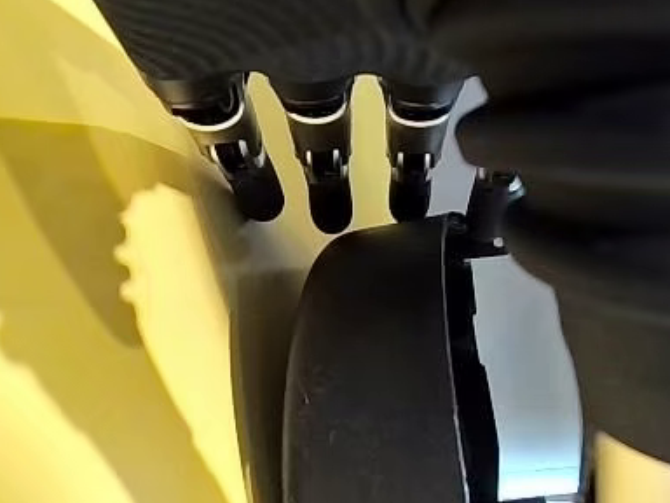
(1) Looking at this photo, is the surface at x=403, y=475 or the surface at x=517, y=32 farther from where the picture was taken? Reply in plain English.
Solution: The farther one is the surface at x=403, y=475.
(2) What's the length of the vector from the surface at x=2, y=173 to the surface at x=227, y=116? Reply in plain English.
Solution: About 45 millimetres, straight-line.
(3) I'm wondering how far the surface at x=201, y=75 is from the surface at x=136, y=392. Reply in plain English.
Solution: Straight line: 58 millimetres.
